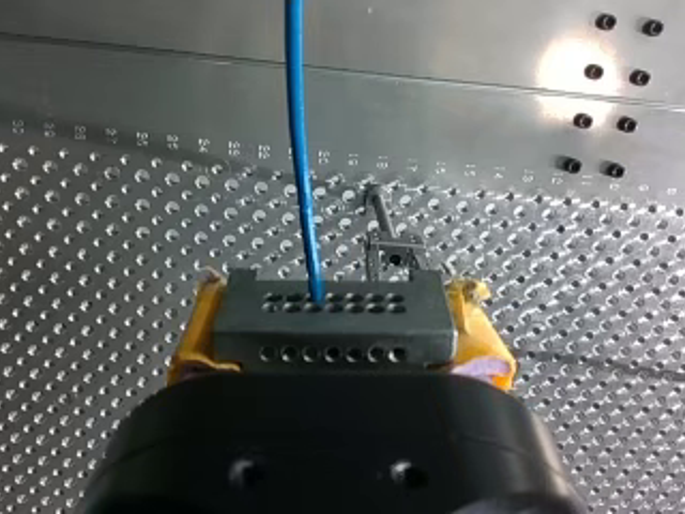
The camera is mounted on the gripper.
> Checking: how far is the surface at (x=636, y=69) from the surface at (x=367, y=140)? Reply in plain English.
The distance is about 18.3 centimeters.
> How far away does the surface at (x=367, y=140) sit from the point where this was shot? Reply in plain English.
45.0 centimeters.
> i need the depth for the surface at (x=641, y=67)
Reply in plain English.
43.2 centimeters or so.
